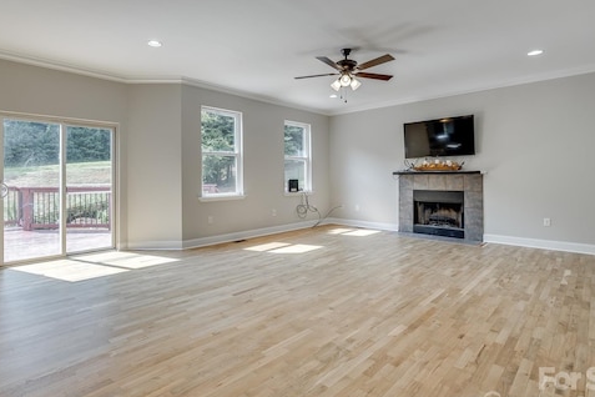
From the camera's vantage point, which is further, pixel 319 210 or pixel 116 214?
pixel 319 210

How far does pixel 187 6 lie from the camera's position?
9.39 ft

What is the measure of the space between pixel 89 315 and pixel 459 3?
4.25 m

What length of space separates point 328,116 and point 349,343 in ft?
21.1

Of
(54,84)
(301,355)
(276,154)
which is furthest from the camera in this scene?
(276,154)

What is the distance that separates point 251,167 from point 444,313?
4.24m

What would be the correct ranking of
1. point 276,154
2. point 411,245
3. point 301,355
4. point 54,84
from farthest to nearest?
1. point 276,154
2. point 411,245
3. point 54,84
4. point 301,355

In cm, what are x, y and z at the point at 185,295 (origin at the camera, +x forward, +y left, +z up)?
(329, 113, -94)

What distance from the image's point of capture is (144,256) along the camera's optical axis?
4.77 metres

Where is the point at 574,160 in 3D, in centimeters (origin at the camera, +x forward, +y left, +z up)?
(535, -409, 60)

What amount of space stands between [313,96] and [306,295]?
4.27 metres

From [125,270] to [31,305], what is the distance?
1177 mm

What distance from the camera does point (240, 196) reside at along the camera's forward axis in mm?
6137

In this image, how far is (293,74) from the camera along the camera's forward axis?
498 cm

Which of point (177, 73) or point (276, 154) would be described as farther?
point (276, 154)

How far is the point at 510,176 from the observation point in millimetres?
5890

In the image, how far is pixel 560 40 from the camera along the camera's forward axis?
159 inches

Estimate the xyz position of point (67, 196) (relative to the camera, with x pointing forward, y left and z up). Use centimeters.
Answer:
(458, 336, 3)

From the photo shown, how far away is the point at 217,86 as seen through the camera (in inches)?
218

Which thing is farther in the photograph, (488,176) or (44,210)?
(488,176)

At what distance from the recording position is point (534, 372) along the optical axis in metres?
2.22

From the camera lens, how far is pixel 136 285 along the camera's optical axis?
3.53 m

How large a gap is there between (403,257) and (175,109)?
4.11m
